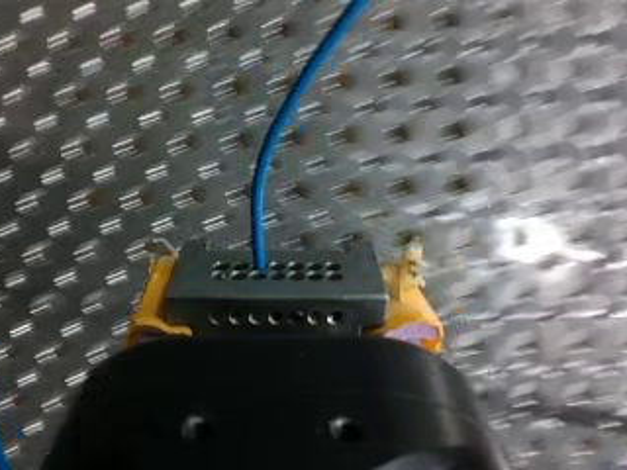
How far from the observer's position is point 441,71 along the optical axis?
0.222 metres

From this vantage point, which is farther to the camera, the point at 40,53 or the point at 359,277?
the point at 40,53

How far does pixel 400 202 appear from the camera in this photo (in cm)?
22.5

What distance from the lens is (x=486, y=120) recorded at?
0.224m

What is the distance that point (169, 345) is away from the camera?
8.4cm

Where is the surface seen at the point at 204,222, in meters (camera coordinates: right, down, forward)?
(-0.042, -0.005, 0.225)

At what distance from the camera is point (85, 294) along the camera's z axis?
0.227 m

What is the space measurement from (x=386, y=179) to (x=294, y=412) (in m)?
0.159

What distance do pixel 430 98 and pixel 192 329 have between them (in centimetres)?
14.3

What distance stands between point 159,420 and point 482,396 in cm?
18.4

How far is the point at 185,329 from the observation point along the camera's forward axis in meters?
0.116

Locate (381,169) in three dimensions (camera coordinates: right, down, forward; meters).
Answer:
(0.025, -0.025, 0.224)

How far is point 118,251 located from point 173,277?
115 millimetres

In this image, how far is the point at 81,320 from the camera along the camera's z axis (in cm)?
22.7

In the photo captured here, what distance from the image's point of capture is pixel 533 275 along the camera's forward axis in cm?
22.8

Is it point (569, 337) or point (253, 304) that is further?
point (569, 337)

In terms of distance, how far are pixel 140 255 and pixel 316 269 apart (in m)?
0.121

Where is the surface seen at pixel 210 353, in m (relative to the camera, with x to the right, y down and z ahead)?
(-0.015, 0.017, 0.083)

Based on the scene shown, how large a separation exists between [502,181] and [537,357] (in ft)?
0.225

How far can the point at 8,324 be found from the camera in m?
0.227
